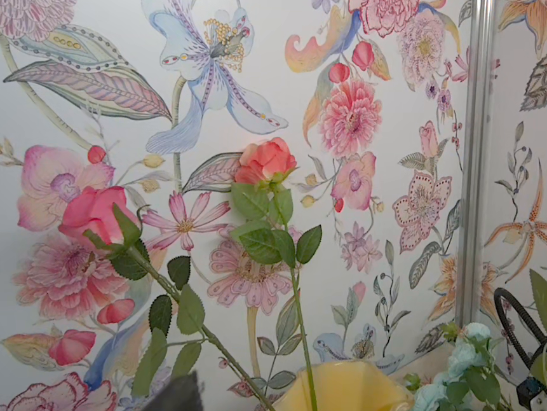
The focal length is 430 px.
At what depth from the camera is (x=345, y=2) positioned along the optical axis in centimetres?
64.2

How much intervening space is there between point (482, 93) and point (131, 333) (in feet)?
2.35

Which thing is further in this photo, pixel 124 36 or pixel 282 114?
pixel 282 114

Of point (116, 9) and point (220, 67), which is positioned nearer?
point (116, 9)

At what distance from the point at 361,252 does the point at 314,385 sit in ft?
0.95

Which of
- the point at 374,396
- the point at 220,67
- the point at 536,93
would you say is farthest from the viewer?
the point at 536,93

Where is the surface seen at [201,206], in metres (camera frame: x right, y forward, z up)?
(-0.088, 0.613, 0.002)

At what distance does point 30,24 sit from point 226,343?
17.41 inches

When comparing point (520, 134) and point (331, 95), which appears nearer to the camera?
point (331, 95)

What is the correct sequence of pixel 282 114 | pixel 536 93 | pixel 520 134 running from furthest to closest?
1. pixel 520 134
2. pixel 536 93
3. pixel 282 114

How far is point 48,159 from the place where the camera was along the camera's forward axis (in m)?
0.53

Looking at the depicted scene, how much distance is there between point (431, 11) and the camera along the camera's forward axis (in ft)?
2.37

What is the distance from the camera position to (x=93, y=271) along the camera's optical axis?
22.58 inches

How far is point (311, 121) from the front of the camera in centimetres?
65.9

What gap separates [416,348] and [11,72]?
31.13 inches

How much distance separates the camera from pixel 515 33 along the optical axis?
724 millimetres

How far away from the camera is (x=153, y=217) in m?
0.59

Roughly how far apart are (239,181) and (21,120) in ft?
0.78

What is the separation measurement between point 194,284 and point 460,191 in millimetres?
559

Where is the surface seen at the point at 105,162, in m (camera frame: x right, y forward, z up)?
(-0.183, 0.550, 0.050)

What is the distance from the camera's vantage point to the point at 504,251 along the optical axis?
830 millimetres

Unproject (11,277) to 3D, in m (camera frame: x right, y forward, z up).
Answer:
(-0.263, 0.539, -0.065)

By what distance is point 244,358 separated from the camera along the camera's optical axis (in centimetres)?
69.7
